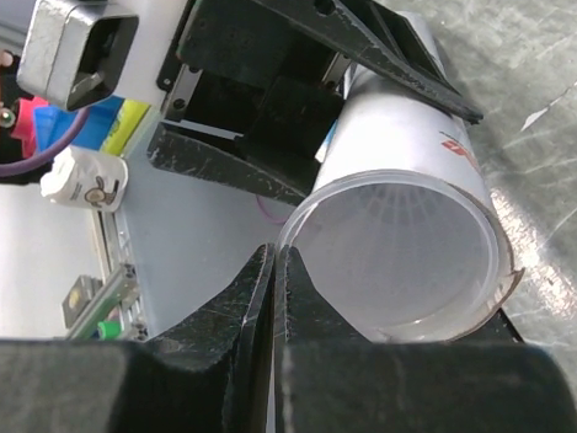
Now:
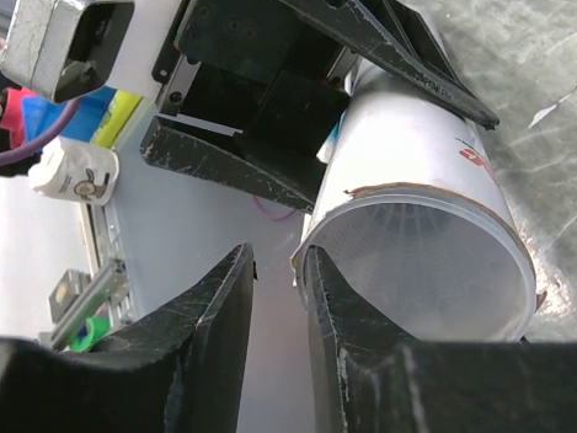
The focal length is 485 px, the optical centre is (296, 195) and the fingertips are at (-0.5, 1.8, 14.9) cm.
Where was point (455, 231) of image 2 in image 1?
[438, 214]
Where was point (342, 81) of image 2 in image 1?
[339, 86]
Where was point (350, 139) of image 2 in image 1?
[342, 137]
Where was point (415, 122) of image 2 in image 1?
[401, 118]
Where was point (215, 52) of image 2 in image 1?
[215, 60]
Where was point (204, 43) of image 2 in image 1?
[205, 53]
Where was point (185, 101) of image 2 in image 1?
[188, 107]
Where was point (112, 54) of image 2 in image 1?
[119, 65]
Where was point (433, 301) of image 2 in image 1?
[425, 285]
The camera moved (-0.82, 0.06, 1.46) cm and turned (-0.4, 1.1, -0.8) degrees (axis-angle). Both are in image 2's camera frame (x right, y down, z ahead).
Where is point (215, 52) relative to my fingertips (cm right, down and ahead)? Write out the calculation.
Match in image 1: (215, 60)
Lens distortion: small
Corrected for the turn = (215, 60) rotated by (0.4, -1.1, 0.8) degrees = (207, 55)
Shift in x = 207 − 215 = -8 px, too small to triangulate
Depth by eye ≈ 20.7 cm
Right of the camera = (x − centre x) × depth ÷ focal length = (215 − 296) × 20.7 ÷ 485 = -3.5 cm
Down from the camera = (y − centre y) × depth ÷ focal length = (52 − 195) × 20.7 ÷ 485 = -6.1 cm
Offset = (right, down, depth) − fingertips = (-3.5, -6.1, 20.7) − (-0.5, 1.8, 14.9) = (-3.0, -7.9, 5.8) cm
Would the fingertips close on that exact spot? no
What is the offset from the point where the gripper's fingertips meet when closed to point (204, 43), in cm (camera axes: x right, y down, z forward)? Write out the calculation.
Match in image 1: (205, 53)
Lens distortion: small
Corrected for the turn = (205, 53) rotated by (0.4, -1.1, 0.8) degrees = (197, 47)
Shift in x = 197 − 204 = -7 px, too small to triangulate
Depth by eye ≈ 20.3 cm
Right of the camera = (x − centre x) × depth ÷ focal length = (204 − 296) × 20.3 ÷ 485 = -3.9 cm
Down from the camera = (y − centre y) × depth ÷ focal length = (43 − 195) × 20.3 ÷ 485 = -6.4 cm
Offset = (right, down, depth) − fingertips = (-3.9, -6.4, 20.3) − (-0.5, 1.8, 14.9) = (-3.4, -8.2, 5.4) cm
Would the fingertips close on that exact spot? no
